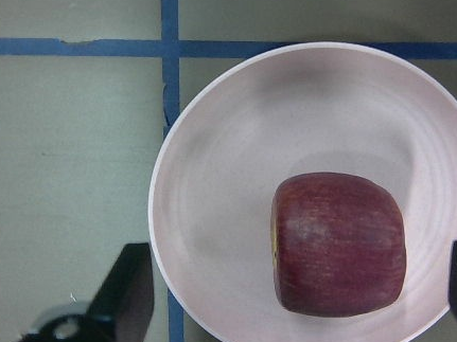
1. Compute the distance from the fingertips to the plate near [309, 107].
Looks like 0.145 metres.
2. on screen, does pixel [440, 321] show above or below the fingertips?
Pixel [440, 321] appears below the fingertips in the image.
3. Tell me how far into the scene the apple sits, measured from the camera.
Close to 0.229 metres.
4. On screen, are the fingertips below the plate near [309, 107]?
Yes.
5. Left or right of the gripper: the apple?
I'd say right.
